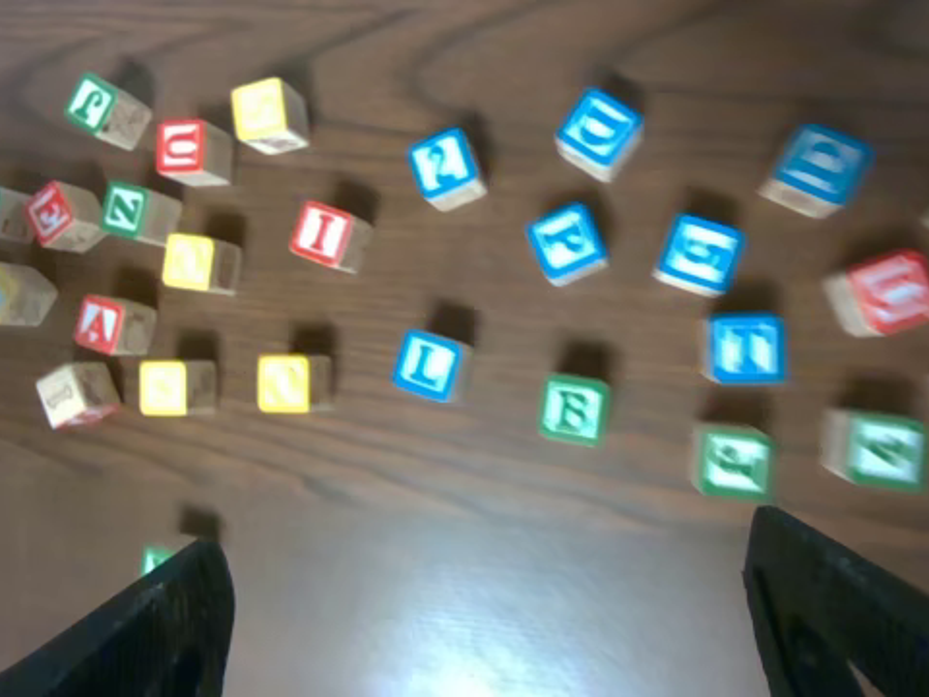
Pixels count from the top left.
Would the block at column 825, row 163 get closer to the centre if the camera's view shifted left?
no
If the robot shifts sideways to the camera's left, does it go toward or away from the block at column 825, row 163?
away from
